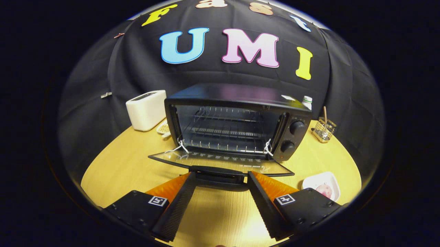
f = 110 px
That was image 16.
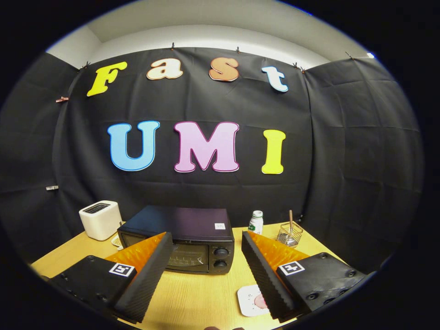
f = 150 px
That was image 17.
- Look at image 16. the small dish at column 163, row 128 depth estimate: 42 cm
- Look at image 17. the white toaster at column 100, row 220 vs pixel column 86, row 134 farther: Pixel column 86, row 134
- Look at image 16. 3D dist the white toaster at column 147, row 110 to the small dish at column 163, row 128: 12 cm
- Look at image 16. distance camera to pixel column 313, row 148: 35 cm
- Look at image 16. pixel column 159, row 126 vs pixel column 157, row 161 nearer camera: Pixel column 157, row 161
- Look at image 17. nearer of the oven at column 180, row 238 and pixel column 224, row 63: The oven at column 180, row 238
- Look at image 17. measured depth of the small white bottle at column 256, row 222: 51 cm
